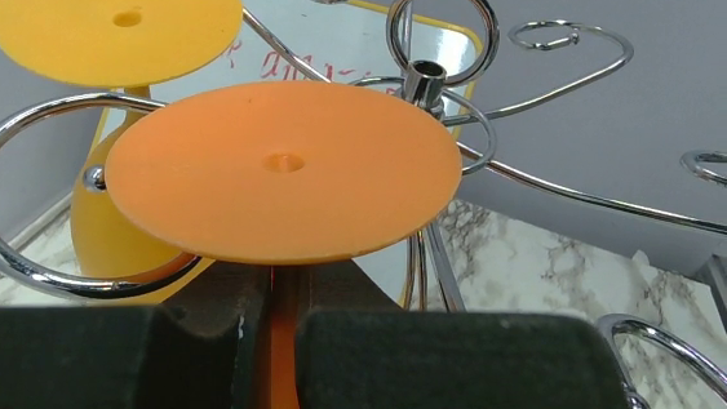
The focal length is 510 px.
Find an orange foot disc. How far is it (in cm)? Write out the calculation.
Location: (266, 173)
Endpoints: (105, 172), (460, 172)
Span in the image = 460 - 105 = 355 px
True span ≈ 7.2 cm
Depth = focal length × true span / span in the image = 510 × 7.2 / 355 = 10.3 cm
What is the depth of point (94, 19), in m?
0.149
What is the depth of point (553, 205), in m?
0.672
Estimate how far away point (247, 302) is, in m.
0.080
